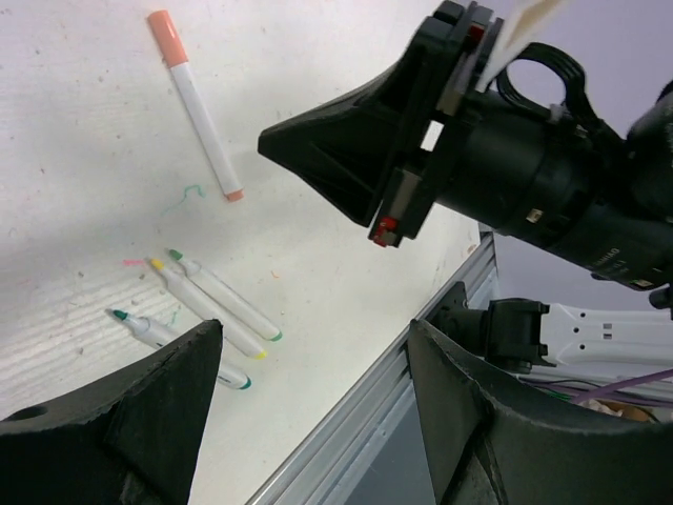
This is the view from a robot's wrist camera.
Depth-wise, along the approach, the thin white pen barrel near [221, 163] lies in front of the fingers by 15.8 centimeters.
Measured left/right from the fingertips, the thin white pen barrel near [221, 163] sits 7.6 centimeters to the left.
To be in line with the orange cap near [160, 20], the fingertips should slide 10.2 centimeters to the left.
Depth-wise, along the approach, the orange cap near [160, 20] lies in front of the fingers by 19.1 centimeters.
